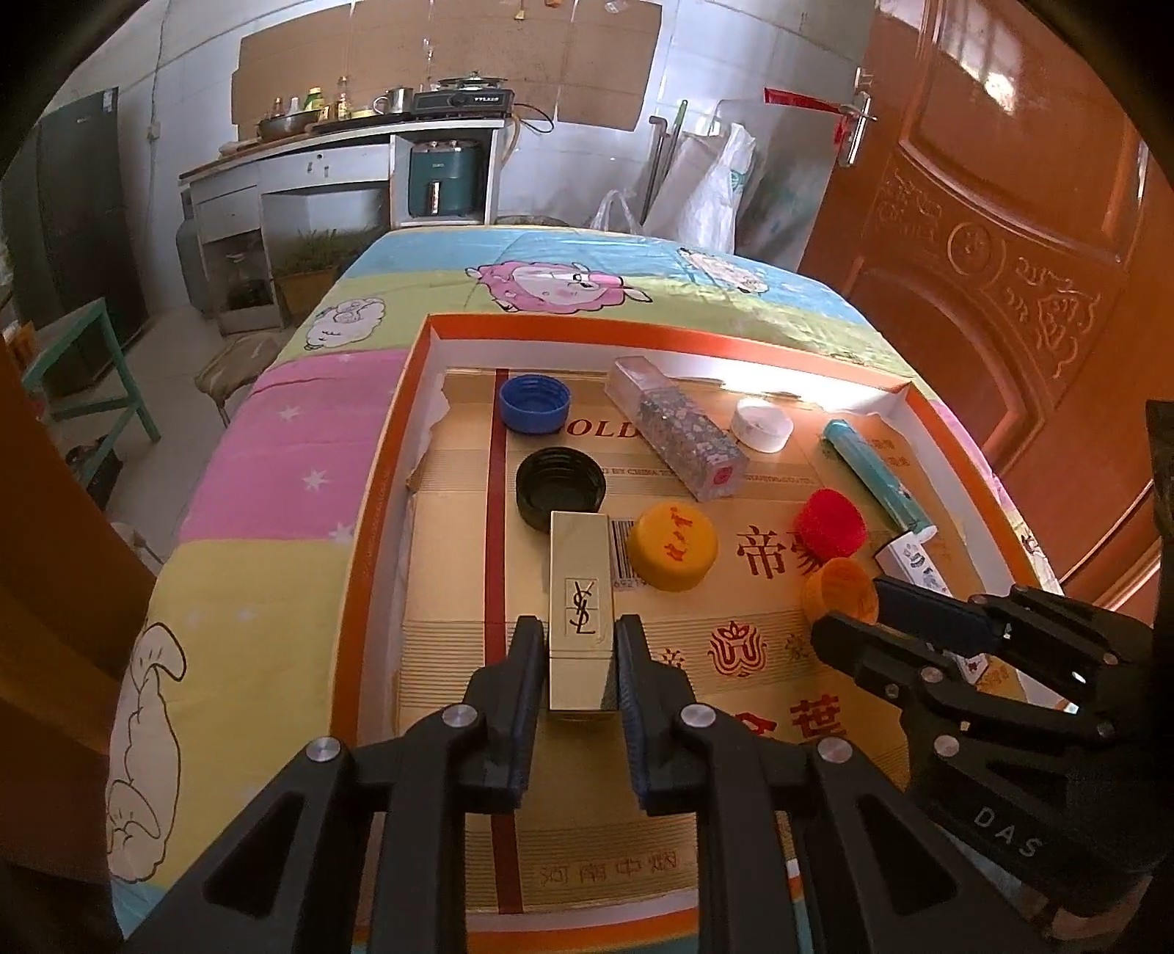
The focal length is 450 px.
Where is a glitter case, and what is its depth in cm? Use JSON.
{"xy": [675, 437], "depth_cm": 17.2}
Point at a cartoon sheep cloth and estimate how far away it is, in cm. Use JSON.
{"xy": [279, 455], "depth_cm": 16.2}
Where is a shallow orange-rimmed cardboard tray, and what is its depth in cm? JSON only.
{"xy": [389, 470], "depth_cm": 13.7}
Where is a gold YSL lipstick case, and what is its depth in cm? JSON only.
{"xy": [581, 609], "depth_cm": 11.9}
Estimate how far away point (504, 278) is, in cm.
30.0
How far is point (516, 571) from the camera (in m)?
0.140
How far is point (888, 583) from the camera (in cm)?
14.0
